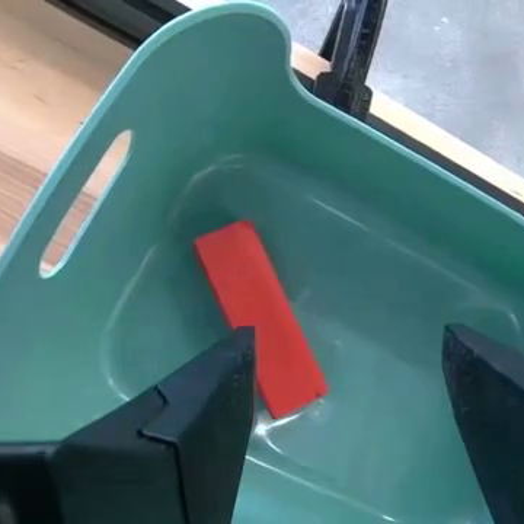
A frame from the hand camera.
Operator: The red bar block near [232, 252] sits on which side of the fingers, left or right?
A. left
B. right
Robot: A
Operator: fingertips to the red bar block, forward component along the approach axis only?
A. 84 millimeters
B. 124 millimeters
Robot: A
